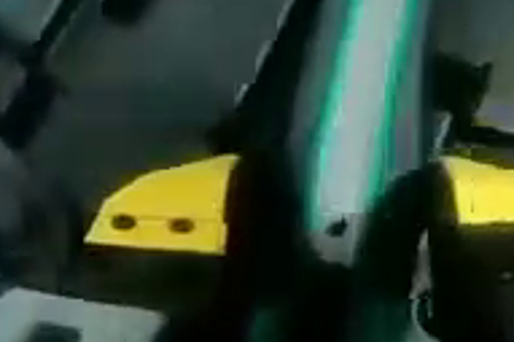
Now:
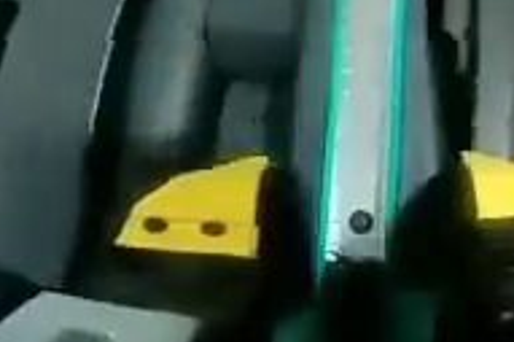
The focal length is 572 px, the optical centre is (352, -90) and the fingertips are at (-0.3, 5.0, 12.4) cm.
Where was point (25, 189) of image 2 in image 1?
[141, 140]
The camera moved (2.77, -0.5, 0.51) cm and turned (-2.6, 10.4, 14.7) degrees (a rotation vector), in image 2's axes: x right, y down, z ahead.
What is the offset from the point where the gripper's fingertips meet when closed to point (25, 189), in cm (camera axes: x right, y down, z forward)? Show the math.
Same point in image 1: (141, 140)
Lens distortion: too large to triangulate
Estimated depth ≈ 13.1 cm
Right of the camera ≈ -9.5 cm
Down from the camera ≈ 8.1 cm
From the fingertips = (right, down, depth) − fingertips = (-9.5, 8.1, 13.1) − (-0.3, 5.0, 12.4) = (-9.2, 3.1, 0.7) cm
Would the fingertips close on that exact spot? no
